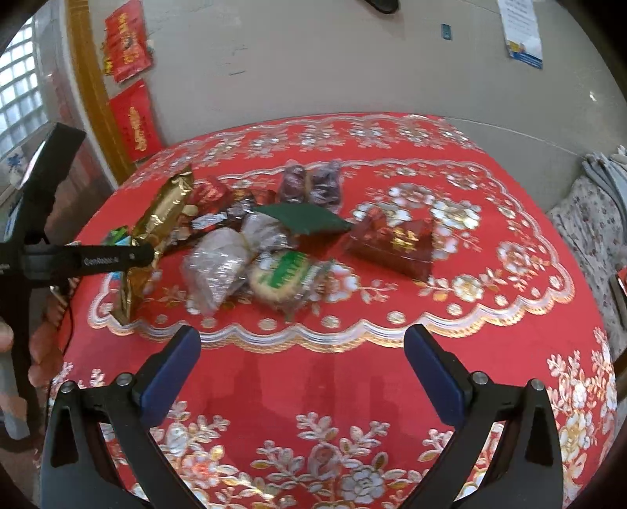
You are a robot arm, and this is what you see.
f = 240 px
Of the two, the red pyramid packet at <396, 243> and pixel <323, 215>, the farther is pixel <323, 215>.
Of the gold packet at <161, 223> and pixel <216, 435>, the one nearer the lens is pixel <216, 435>.
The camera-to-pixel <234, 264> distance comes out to 18.4 cm.
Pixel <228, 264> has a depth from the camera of 18.3 cm.
